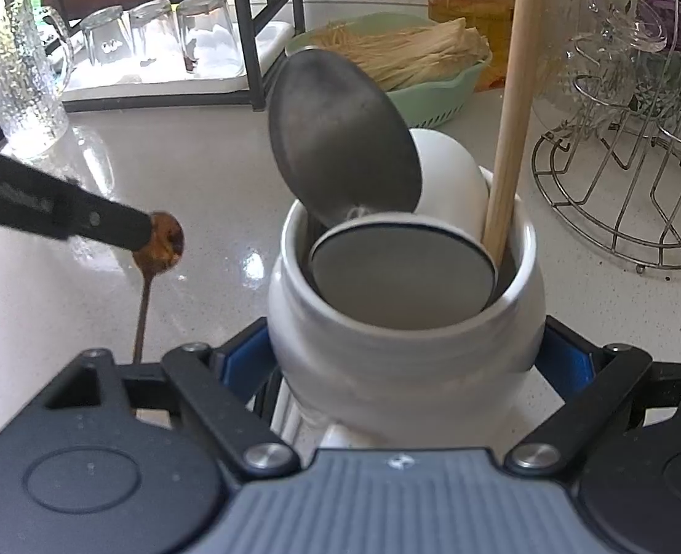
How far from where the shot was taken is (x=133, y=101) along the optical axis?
0.402 metres

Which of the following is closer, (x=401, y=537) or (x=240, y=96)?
(x=401, y=537)

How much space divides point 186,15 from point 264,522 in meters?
0.441

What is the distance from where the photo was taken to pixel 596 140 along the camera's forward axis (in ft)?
1.042

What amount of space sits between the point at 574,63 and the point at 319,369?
0.279 metres

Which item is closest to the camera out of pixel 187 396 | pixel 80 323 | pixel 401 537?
pixel 401 537

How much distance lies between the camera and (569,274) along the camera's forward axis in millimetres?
247

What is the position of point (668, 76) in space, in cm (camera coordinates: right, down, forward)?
(22.4, -13.3, 22.9)

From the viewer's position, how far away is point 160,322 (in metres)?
0.253

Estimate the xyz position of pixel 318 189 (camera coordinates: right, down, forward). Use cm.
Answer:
(-0.4, -1.7, 8.8)

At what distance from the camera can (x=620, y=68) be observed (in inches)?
9.14

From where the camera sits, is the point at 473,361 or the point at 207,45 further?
the point at 207,45

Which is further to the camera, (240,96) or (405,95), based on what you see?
(240,96)

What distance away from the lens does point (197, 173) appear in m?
0.335

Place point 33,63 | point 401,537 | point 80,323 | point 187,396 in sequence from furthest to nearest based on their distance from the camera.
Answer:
point 33,63, point 80,323, point 187,396, point 401,537

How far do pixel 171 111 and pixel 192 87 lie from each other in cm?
3.3

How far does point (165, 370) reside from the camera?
0.082 meters

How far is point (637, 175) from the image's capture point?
11.15 inches

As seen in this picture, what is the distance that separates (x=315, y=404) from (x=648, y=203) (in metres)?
0.295

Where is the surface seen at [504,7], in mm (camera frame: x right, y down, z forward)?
(139, -235, 328)

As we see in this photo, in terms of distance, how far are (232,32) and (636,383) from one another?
17.64 inches

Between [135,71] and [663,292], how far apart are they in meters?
0.532

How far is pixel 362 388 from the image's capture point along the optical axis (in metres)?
0.091
